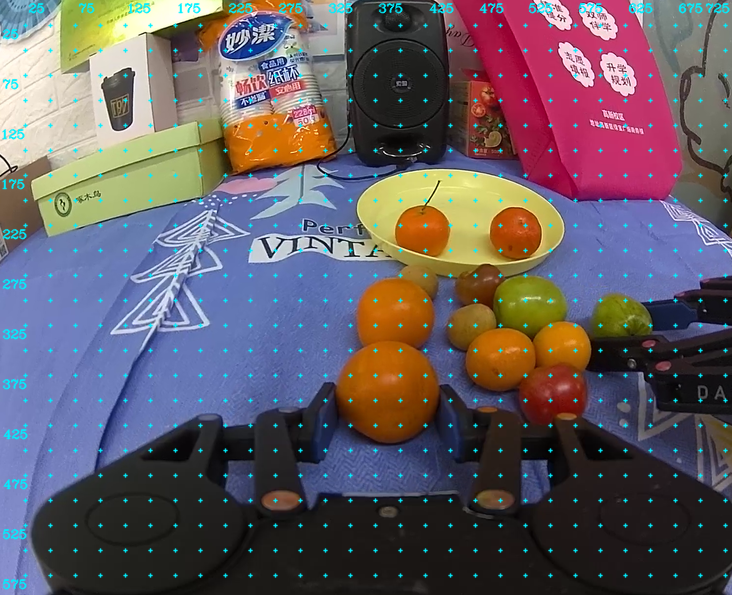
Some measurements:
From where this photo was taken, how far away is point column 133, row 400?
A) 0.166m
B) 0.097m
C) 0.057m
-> A) 0.166m
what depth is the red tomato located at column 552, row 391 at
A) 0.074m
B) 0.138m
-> B) 0.138m
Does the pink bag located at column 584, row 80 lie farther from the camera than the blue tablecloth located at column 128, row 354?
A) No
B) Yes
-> B) Yes
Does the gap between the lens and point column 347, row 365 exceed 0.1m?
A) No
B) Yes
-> B) Yes
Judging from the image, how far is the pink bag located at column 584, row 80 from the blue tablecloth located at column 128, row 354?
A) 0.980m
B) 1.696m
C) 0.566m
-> C) 0.566m
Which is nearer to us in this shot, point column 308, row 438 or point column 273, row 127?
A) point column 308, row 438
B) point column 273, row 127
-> A) point column 308, row 438
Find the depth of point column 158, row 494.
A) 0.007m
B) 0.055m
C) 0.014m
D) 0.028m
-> B) 0.055m
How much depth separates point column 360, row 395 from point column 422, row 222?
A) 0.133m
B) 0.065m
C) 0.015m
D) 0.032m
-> A) 0.133m
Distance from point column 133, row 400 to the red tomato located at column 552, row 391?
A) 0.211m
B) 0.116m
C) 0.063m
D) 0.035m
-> A) 0.211m
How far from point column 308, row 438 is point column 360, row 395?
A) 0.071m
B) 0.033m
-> B) 0.033m
